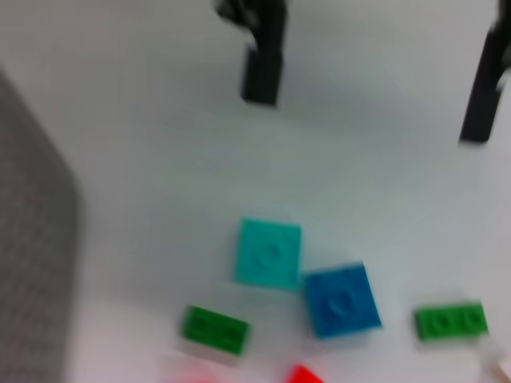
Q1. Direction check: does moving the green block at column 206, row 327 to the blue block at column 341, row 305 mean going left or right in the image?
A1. right

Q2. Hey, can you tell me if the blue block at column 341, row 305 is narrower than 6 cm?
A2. yes

